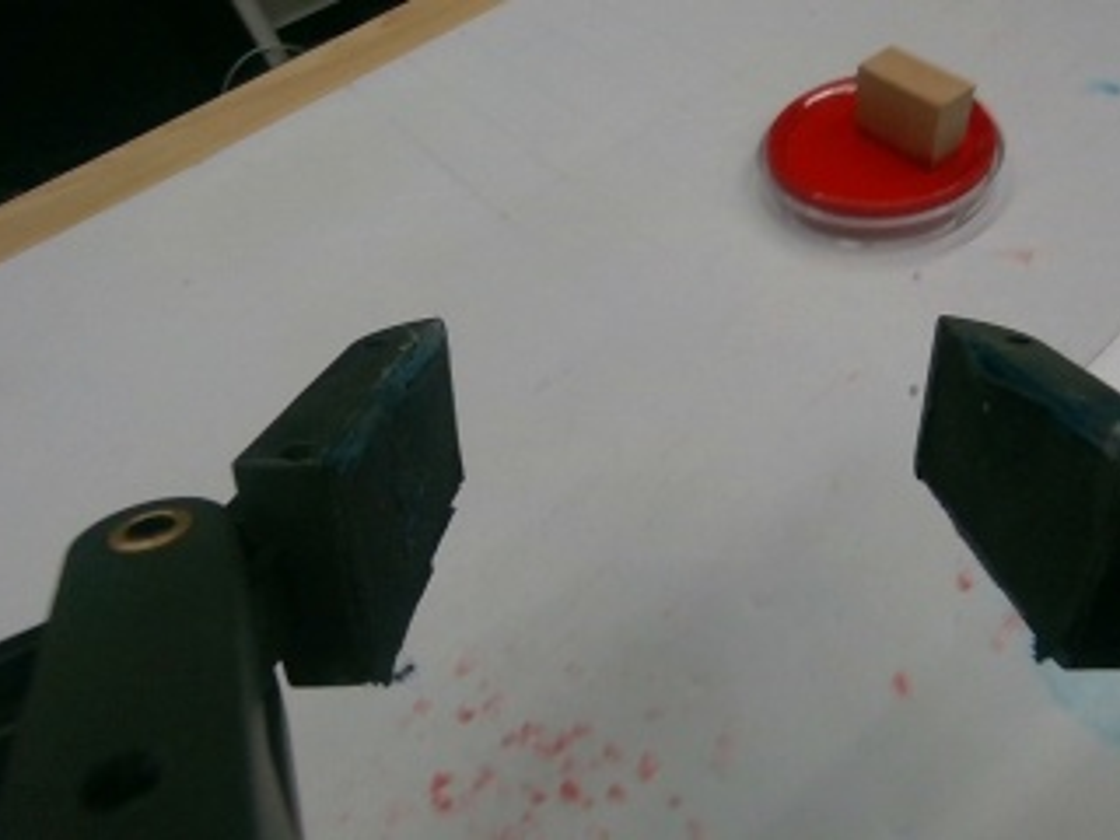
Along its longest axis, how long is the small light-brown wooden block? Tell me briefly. At full length, the small light-brown wooden block measures close to 3.7cm.
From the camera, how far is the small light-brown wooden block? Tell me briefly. The distance between the lens and the small light-brown wooden block is 23.2cm.
